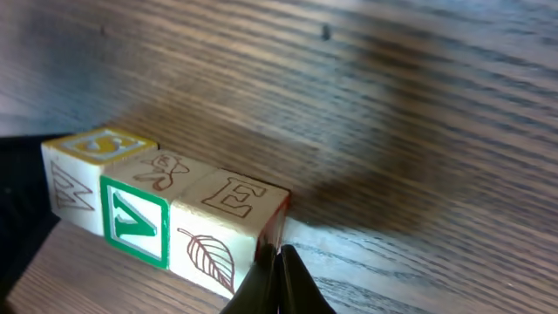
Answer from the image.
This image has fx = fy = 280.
<question>Is there an end block in this image? Format: JSON</question>
<answer>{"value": true}</answer>
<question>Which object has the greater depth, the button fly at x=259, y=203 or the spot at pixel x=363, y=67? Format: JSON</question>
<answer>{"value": null}</answer>
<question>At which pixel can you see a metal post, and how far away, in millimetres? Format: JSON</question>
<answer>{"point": null, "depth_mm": null}</answer>
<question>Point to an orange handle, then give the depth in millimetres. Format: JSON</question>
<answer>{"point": null, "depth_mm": null}</answer>
